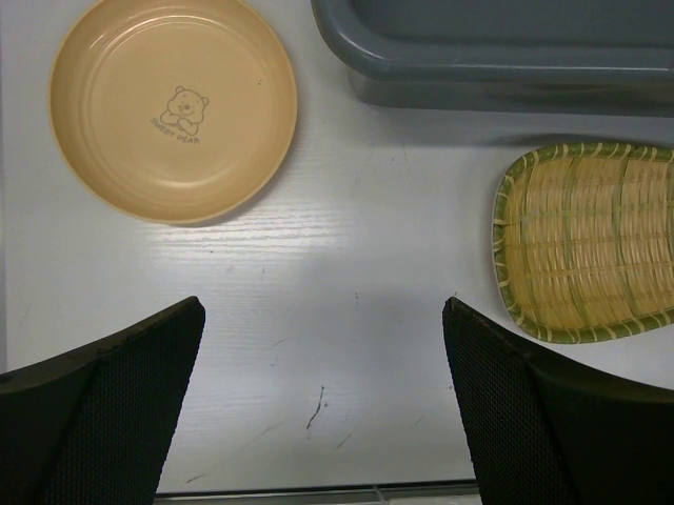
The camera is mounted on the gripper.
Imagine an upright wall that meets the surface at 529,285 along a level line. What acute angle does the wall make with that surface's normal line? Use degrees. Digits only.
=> 19
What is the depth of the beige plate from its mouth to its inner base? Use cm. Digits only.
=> 1.8
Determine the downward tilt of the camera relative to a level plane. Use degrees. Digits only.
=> 87
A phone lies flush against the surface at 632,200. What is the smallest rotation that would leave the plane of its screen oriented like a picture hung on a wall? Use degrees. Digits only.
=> 77
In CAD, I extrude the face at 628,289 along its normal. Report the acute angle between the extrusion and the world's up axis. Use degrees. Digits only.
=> 17
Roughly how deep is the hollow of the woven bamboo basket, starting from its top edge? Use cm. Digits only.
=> 2.4
